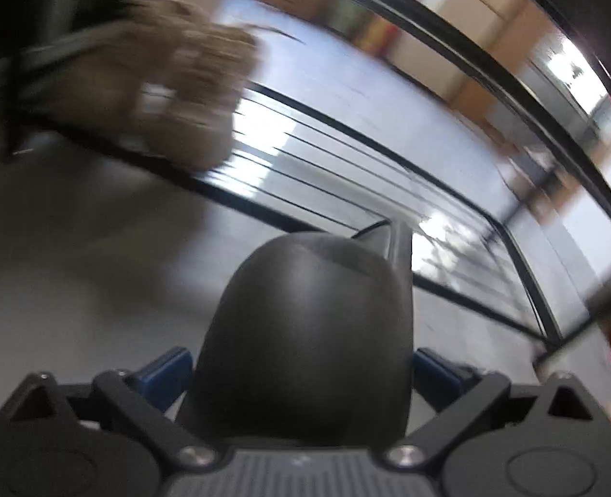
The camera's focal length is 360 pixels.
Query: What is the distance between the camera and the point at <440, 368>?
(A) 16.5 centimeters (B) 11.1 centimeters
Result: (B)
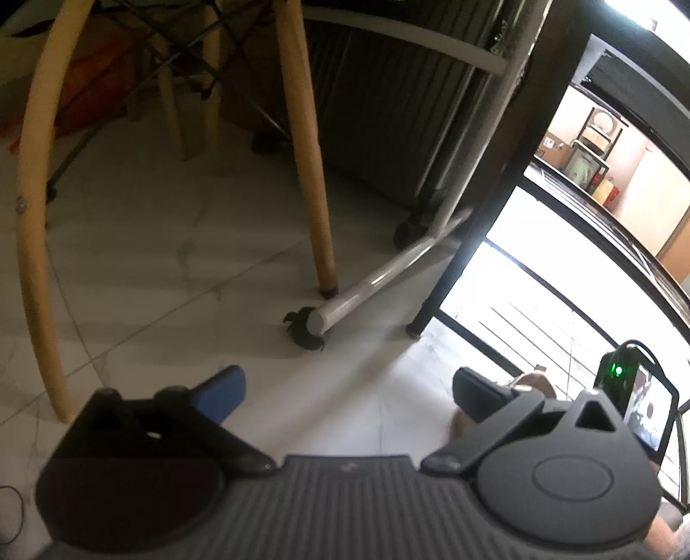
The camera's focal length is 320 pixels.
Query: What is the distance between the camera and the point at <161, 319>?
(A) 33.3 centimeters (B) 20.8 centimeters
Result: (A)
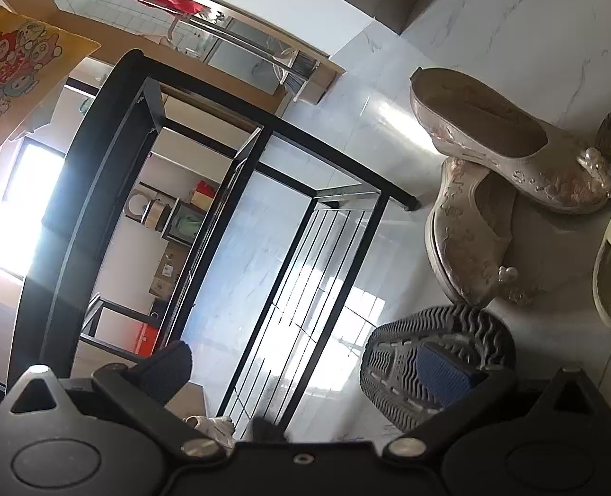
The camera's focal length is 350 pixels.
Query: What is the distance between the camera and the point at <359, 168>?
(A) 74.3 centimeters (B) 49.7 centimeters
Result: (B)
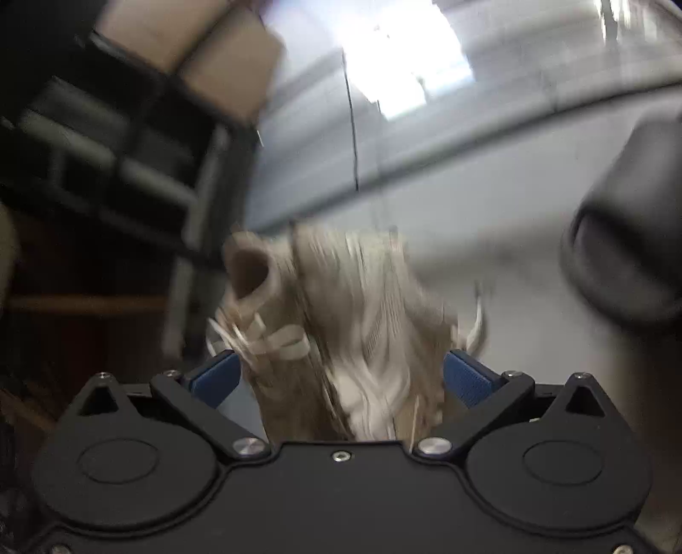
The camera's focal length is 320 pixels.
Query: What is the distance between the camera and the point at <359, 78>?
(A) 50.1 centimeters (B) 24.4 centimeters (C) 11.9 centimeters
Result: (A)
